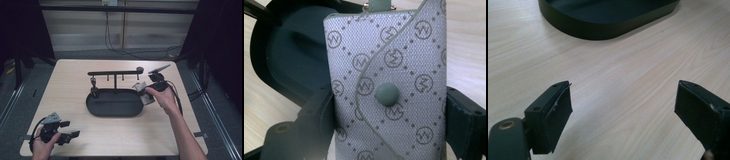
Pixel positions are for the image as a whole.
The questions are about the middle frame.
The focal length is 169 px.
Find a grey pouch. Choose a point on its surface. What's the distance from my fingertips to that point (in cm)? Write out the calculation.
Where the fingertips would meet: at (383, 95), depth ≈ 11.2 cm
Grey pouch: at (388, 88), depth ≈ 7.4 cm
Ahead = object depth - fingertip depth = 7.4 - 11.2 = -3.8 cm
Right of the fingertips ≈ -0.1 cm
Down from the fingertips ≈ -0.5 cm
Straight-line distance = √(ahead² + right² + down²) = √((-3.8)² + (-0.1)² + (-0.5)²) = 3.8 cm
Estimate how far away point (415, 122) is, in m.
0.078
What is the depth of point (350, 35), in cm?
7.5
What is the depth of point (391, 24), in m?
0.072
